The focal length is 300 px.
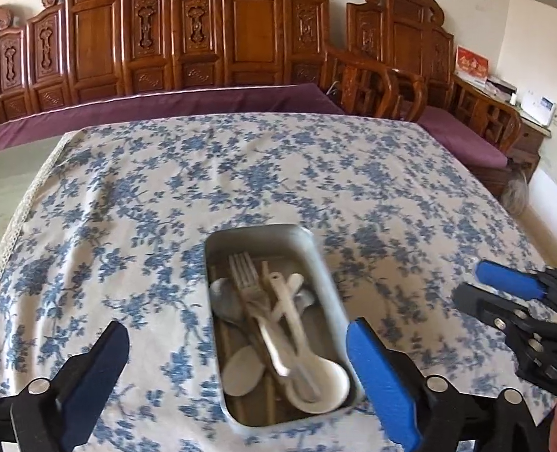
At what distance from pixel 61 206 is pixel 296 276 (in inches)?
15.44

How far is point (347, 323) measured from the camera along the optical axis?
26.2 cm

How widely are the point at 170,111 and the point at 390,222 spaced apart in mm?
866

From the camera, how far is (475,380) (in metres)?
0.274

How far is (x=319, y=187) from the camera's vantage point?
50.7cm

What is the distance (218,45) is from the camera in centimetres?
113.5

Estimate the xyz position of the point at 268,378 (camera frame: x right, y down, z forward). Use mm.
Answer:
(-7, 145, 263)

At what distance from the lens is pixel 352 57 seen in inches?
41.30

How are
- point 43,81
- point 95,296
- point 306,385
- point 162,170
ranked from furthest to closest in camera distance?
point 43,81
point 162,170
point 95,296
point 306,385

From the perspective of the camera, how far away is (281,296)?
31.4 centimetres

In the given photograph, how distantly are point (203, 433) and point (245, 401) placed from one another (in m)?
0.049

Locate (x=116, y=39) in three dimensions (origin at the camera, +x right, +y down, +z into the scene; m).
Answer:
(-0.668, -0.837, 0.992)

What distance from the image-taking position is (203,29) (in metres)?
1.083

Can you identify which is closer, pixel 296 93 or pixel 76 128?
pixel 76 128

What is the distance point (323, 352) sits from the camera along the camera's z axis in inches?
11.51

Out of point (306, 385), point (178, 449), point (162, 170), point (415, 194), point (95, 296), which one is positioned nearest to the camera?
point (178, 449)

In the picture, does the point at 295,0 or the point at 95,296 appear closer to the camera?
the point at 95,296

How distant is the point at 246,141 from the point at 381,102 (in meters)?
0.621

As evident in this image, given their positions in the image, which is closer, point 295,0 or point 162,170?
point 162,170

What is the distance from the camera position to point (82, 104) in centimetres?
103.1

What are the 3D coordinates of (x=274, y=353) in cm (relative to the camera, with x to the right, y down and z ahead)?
(-0.2, 12.3, 27.4)

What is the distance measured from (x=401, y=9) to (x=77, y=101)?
1669 millimetres

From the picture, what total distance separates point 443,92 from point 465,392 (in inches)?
67.14
